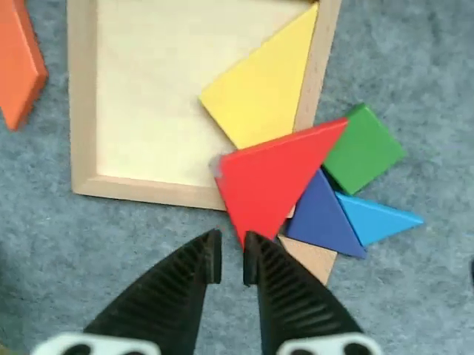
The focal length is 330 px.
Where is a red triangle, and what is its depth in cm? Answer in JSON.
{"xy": [262, 179], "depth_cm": 16.5}
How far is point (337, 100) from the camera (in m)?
0.169
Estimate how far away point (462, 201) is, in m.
0.181
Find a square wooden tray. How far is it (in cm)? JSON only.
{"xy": [144, 55], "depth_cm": 16.3}
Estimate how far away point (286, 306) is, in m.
0.089
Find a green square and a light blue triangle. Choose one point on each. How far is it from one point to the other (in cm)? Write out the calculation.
Green square: at (366, 149), depth: about 16.7 cm
Light blue triangle: at (374, 221), depth: about 17.8 cm
Difference across the image: about 3.8 cm
Depth difference = 17.8 - 16.7 = 1.1 cm
Distance = sqrt(difference across the image^2 + depth difference^2) = sqrt(3.8^2 + 1.1^2) = 4.0 cm
